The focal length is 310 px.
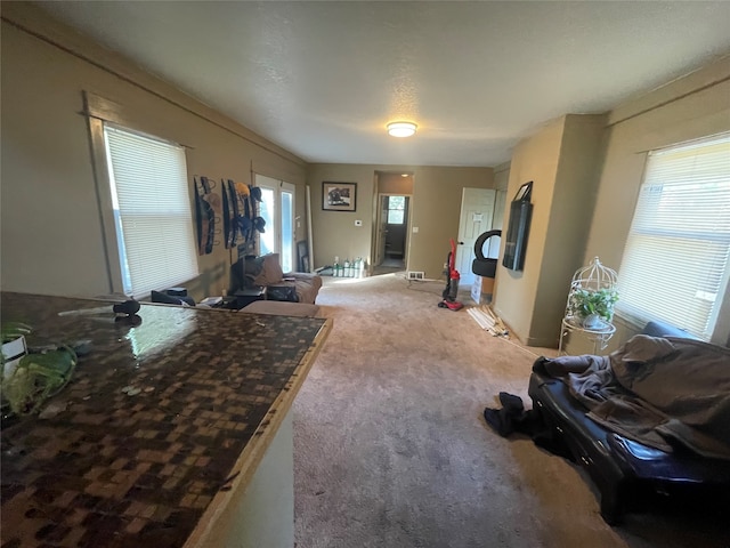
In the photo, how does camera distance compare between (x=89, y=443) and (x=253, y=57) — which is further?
(x=253, y=57)

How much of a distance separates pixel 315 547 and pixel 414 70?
107 inches

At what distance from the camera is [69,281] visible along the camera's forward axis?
1.89 m

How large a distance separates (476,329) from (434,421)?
203cm

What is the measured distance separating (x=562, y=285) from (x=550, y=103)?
5.84ft

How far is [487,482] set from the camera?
1.70 m

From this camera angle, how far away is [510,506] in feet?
5.14

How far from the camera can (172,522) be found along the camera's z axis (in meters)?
0.45

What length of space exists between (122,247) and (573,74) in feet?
11.1

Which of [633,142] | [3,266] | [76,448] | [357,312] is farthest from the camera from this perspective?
[357,312]

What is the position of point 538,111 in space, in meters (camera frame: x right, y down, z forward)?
(1.58, -1.48, 2.82)

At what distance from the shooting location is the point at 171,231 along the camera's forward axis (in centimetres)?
276

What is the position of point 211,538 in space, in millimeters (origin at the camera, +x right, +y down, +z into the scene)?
(-223, 385, 451)

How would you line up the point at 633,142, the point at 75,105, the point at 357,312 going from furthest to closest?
the point at 357,312 > the point at 633,142 > the point at 75,105

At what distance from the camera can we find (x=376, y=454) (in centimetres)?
186

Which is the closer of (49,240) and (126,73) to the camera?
(49,240)

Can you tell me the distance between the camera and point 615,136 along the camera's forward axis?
2.80 meters

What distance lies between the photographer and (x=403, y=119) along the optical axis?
3.15m

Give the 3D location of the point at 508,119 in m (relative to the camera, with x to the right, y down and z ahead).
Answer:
(1.41, -1.52, 3.05)

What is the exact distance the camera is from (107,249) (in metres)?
2.13

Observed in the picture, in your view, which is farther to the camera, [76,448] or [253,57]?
[253,57]

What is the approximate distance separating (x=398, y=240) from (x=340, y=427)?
7.96m

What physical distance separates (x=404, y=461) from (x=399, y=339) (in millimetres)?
1769
